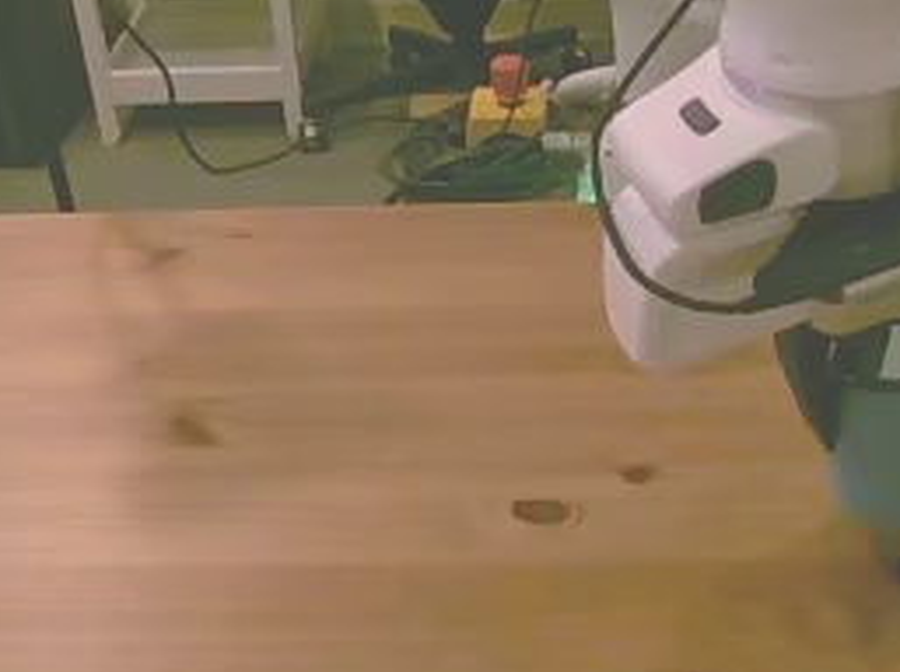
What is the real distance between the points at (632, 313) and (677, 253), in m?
0.035
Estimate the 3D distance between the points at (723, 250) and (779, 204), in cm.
3.8
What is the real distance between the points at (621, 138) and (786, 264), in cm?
8.8
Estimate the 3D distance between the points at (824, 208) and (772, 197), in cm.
3.5
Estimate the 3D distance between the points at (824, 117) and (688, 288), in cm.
9.3
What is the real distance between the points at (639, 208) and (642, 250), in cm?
1.9
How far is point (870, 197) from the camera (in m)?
0.538
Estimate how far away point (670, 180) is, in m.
0.515
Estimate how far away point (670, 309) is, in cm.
55.8
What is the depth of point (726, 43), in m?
0.518
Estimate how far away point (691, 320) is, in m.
0.565
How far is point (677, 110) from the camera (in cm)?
53.9
